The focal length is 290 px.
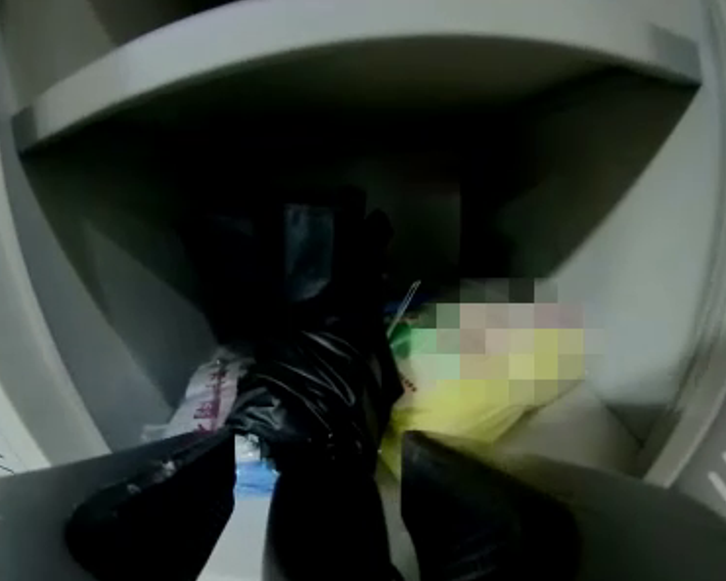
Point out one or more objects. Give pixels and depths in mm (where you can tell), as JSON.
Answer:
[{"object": "folded black umbrella", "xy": [325, 503]}, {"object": "shelf", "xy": [363, 44], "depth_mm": 80}, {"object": "yellow bag", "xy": [480, 402], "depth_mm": 187}]

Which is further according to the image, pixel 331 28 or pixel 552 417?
pixel 552 417

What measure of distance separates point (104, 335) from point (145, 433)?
0.062 meters

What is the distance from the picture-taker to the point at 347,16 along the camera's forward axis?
0.073 meters

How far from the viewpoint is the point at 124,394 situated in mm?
117

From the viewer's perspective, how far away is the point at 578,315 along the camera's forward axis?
21.7cm

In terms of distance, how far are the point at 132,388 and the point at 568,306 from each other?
1.016ft

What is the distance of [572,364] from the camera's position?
20.5 centimetres

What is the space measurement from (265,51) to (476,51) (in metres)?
0.076

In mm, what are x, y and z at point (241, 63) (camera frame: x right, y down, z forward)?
(-37, -75, 76)

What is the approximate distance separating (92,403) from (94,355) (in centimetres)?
2.4

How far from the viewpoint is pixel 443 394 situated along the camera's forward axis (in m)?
0.186

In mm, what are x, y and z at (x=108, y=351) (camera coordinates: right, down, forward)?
(-122, 31, 110)

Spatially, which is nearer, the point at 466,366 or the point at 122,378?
the point at 122,378

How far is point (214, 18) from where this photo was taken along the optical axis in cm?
6.8

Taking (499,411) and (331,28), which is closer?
(331,28)

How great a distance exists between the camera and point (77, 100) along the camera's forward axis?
68mm

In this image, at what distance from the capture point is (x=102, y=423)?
0.332 ft
